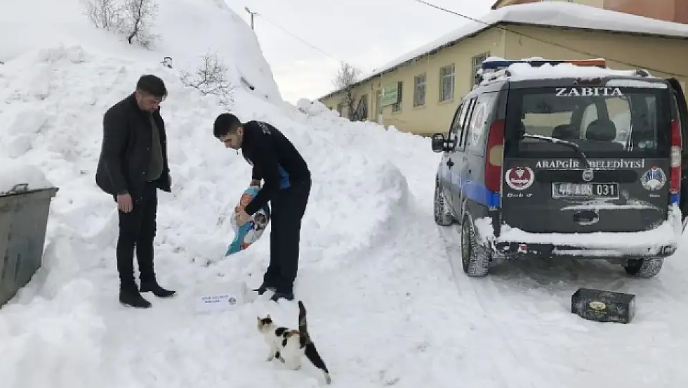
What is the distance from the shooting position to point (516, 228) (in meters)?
5.09

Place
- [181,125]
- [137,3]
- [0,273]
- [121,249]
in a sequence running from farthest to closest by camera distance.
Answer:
[137,3], [181,125], [121,249], [0,273]

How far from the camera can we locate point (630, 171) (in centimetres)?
499

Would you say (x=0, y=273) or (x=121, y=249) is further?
(x=121, y=249)

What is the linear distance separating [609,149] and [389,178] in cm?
375

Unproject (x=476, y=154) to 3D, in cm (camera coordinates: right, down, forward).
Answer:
(135, -40, 565)

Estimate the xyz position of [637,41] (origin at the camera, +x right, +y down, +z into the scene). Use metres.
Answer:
(10.64, -5.52, 20.21)

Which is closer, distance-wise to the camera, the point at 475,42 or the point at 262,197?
the point at 262,197

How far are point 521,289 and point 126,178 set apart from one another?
376 cm

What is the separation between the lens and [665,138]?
5.04 meters

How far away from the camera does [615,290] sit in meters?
5.39

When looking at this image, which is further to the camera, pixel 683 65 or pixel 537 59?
pixel 683 65

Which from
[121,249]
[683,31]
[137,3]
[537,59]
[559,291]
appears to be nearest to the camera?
[121,249]

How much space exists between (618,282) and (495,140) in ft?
6.70

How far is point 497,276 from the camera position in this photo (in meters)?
5.83

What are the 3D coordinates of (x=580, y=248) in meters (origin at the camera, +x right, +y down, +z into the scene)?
(2.14, 0.49, 4.99)

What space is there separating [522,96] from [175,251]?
3753mm

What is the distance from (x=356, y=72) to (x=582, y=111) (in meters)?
38.3

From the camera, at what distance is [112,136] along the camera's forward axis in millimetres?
4102

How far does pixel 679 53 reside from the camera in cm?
2067

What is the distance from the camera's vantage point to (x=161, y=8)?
18.5 metres

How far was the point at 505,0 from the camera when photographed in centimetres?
3892

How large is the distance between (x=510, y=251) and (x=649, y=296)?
1409mm
